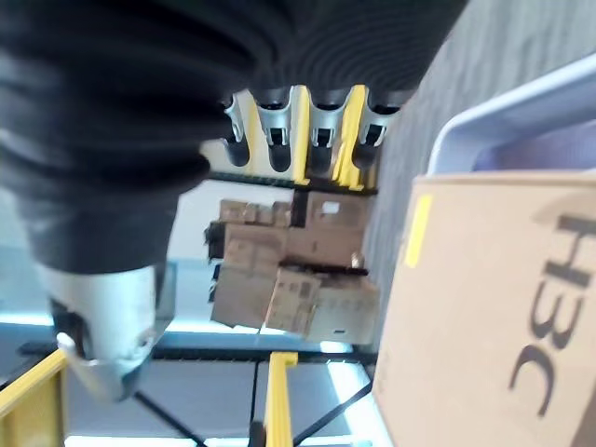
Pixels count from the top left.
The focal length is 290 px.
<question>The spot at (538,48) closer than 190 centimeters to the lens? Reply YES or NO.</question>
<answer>YES</answer>
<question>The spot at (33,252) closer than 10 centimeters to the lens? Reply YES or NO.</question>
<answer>YES</answer>
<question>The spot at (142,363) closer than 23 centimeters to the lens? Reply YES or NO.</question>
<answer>YES</answer>
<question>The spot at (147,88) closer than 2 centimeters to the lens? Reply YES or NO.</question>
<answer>NO</answer>
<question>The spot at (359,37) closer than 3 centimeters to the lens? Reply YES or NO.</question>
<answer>NO</answer>
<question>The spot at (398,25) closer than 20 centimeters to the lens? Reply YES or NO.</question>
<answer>YES</answer>
